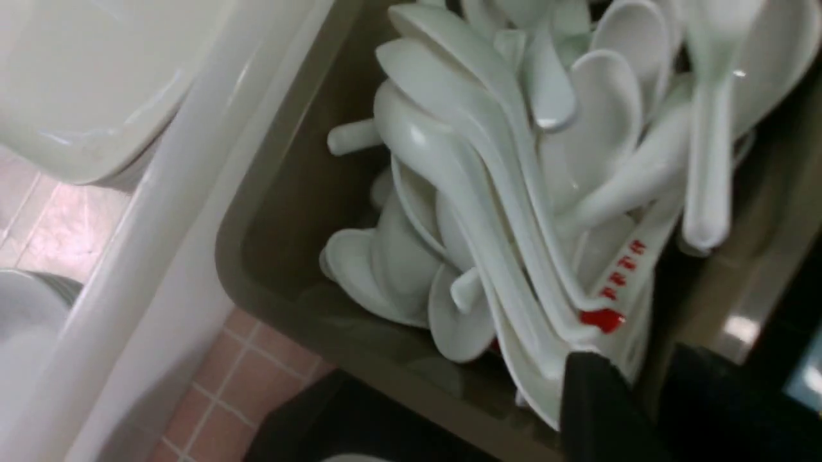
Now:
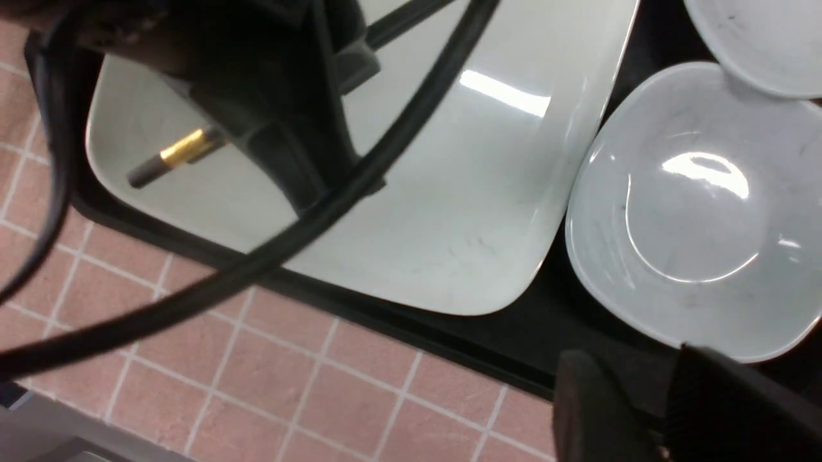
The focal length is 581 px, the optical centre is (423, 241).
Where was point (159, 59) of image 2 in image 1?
moved
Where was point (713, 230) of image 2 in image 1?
out of view
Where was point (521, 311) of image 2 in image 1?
out of view
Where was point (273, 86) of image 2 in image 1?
moved
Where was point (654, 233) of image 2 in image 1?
out of view
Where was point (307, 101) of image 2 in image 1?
moved
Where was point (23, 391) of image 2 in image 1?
out of view
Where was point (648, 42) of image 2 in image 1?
out of view
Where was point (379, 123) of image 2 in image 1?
out of view
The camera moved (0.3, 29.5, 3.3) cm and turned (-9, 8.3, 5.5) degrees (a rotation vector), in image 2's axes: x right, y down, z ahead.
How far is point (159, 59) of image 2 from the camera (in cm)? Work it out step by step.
Match in image 1: it moved, so can't triangulate
Estimated depth ≈ 13.7 cm
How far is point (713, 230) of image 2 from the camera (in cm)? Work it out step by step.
Match in image 1: out of view, so can't triangulate
Estimated depth ≈ 29.5 cm
